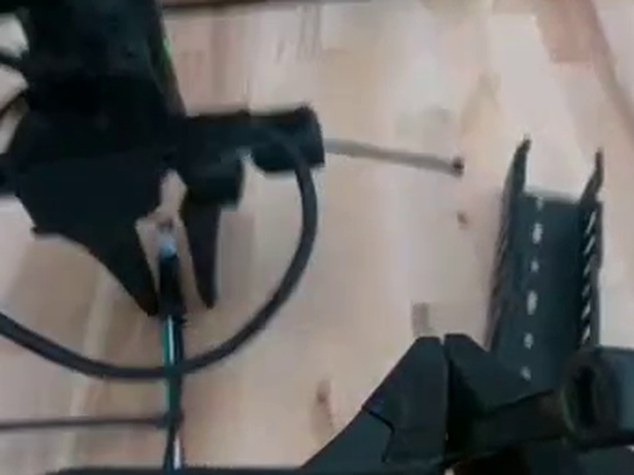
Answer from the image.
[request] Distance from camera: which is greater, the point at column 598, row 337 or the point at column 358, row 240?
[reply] the point at column 358, row 240
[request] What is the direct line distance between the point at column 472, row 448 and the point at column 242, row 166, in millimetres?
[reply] 258mm
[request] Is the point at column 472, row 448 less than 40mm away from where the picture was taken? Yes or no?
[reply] no
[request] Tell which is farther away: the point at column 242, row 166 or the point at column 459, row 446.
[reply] the point at column 242, row 166
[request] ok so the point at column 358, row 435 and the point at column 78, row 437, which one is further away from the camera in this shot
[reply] the point at column 78, row 437
